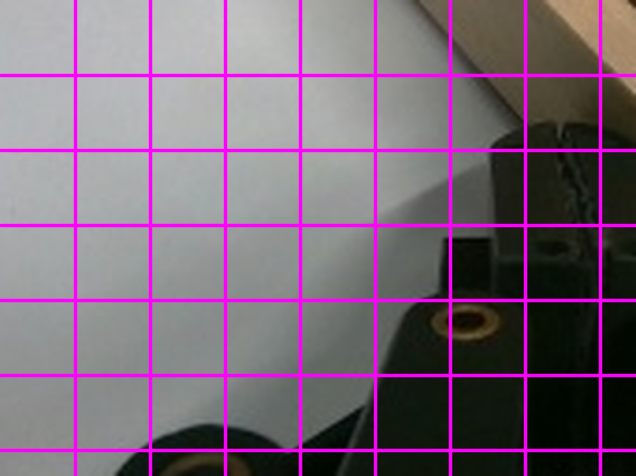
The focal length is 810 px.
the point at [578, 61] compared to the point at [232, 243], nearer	the point at [578, 61]
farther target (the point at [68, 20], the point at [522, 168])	the point at [68, 20]
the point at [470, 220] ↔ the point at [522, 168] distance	0.03 metres
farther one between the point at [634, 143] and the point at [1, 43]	the point at [1, 43]
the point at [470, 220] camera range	0.12 metres
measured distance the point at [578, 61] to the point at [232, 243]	0.05 metres
